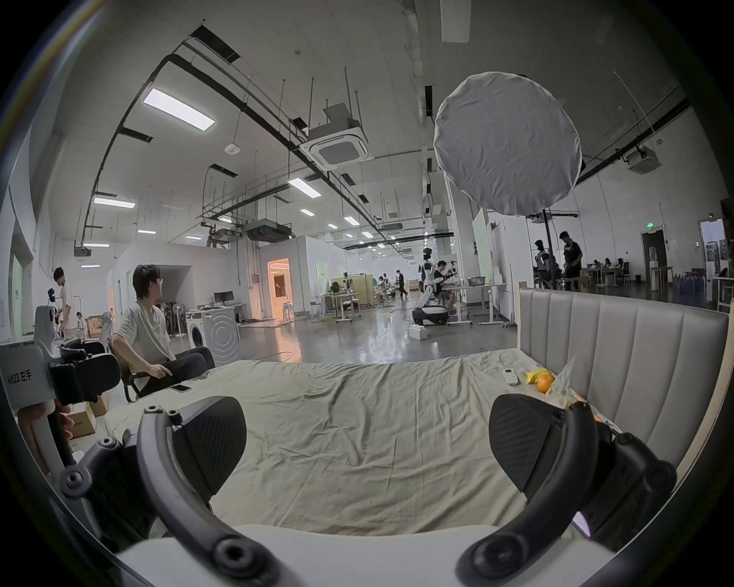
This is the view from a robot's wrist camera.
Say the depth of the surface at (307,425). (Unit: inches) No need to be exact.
26 inches

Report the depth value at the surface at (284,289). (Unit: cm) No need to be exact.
785 centimeters

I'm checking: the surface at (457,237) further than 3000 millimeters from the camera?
yes

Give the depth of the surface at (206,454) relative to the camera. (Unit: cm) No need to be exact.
5 centimeters

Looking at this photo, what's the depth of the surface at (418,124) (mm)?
4741 millimeters

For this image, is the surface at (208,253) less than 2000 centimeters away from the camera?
yes

